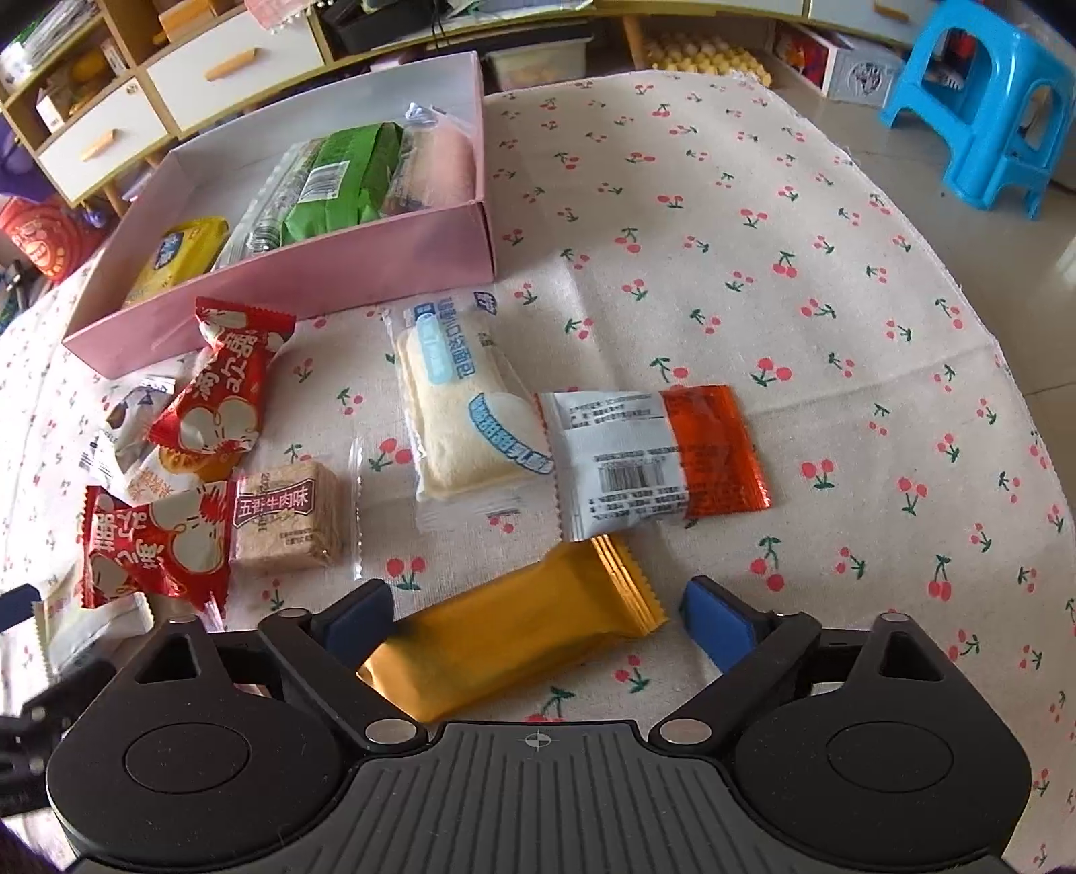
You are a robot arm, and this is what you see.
In this image, is the white bread pack at pixel column 465, row 417 narrower than 2 cm? (Y/N)
N.
Distance, the orange-and-white sachet at pixel column 660, row 458 to the gold packet at pixel column 518, row 646?
They're about 7.3 cm apart.
Is the beef-flavour cracker pack at pixel column 290, row 518 or is the pink box the farther one from the camera?
Looks like the pink box.
Figure out whether the green pack at pixel column 337, row 182 or the orange-and-white sachet is nearer the camera.
The orange-and-white sachet is closer.
